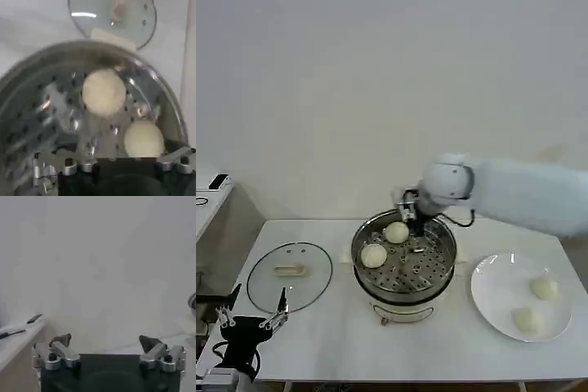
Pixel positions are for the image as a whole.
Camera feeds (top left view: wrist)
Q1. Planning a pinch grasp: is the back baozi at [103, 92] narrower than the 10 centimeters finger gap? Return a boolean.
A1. true

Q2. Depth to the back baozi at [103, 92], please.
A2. approximately 27.5 centimeters

